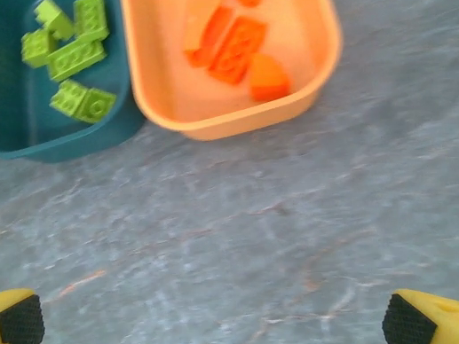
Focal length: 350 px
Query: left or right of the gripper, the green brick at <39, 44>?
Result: left
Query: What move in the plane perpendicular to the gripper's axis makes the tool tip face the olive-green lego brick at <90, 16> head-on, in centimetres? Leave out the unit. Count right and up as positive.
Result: -13.4, 6.4
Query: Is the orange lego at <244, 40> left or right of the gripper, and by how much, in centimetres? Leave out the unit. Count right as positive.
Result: 3.1
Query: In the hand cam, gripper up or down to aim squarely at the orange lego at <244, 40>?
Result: up
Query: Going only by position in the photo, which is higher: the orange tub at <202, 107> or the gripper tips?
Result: the orange tub at <202, 107>
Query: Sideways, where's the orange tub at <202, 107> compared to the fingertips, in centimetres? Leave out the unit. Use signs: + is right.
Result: -0.9
